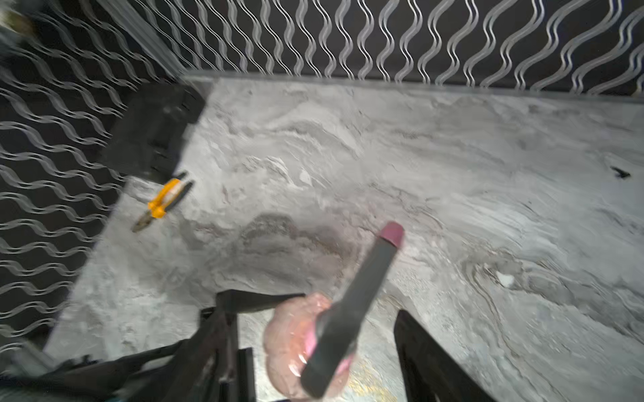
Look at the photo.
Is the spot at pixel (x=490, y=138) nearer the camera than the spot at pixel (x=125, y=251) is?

yes

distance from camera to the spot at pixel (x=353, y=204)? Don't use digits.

forty-three centimetres

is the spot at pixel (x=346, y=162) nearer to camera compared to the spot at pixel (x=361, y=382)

no

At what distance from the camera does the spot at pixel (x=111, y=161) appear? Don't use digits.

fifty-three centimetres

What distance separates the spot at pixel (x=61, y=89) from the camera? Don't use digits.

forty-nine centimetres

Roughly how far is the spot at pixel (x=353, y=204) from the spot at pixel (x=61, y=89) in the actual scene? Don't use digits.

sixty-seven centimetres

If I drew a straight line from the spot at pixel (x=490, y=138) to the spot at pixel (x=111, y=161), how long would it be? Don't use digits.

eighty-one centimetres

